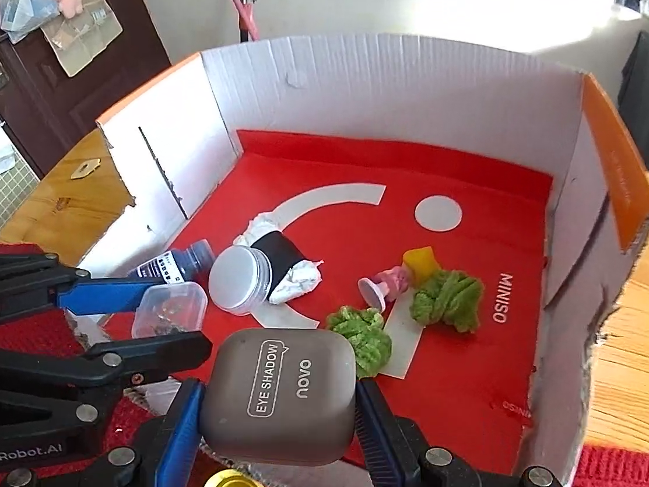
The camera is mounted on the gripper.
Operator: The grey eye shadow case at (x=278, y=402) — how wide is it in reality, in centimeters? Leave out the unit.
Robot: 4.6
